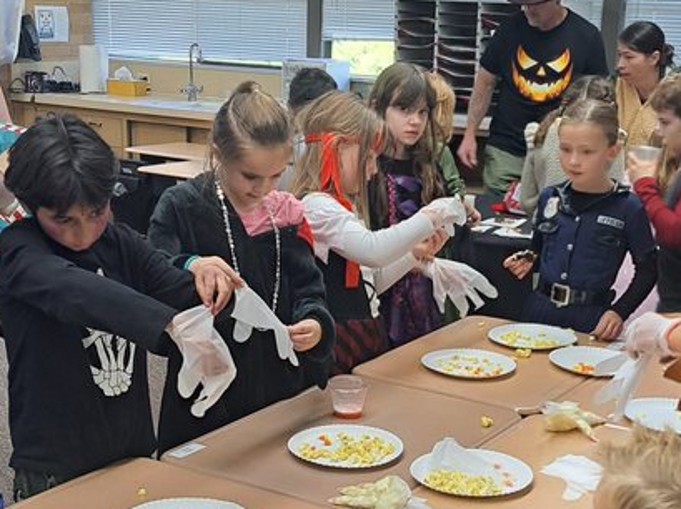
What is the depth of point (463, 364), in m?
2.844
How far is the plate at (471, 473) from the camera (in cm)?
210.9
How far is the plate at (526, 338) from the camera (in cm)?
295.9
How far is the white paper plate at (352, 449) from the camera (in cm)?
221.5
